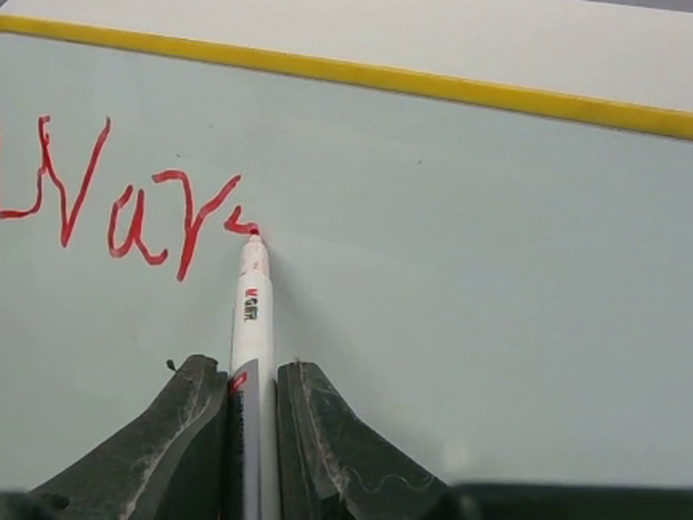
* **farther from viewpoint the white marker seen at [249, 337] vs the point at [454, 69]:** point at [454, 69]
* **camera-to-point at [125, 511] distance (mm):** 65
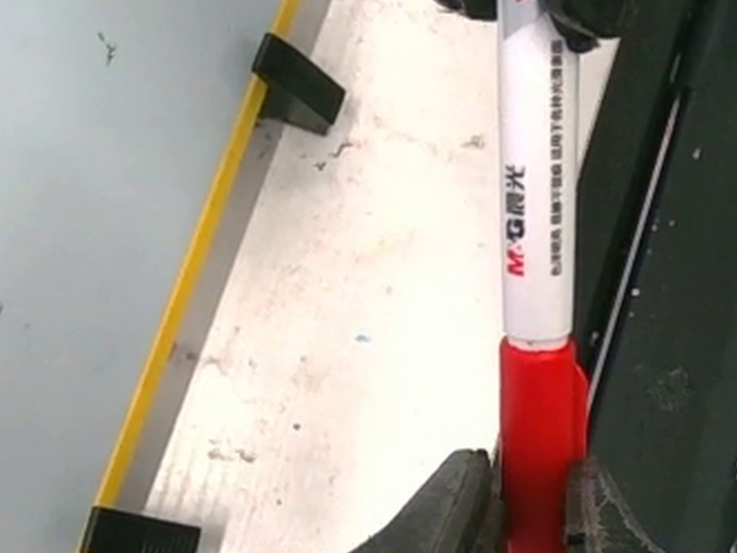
* **farther from viewpoint the red cap seen at [540, 456] vs the point at [691, 156]:** point at [691, 156]
* **camera-to-point at [227, 307] distance (mm):** 312
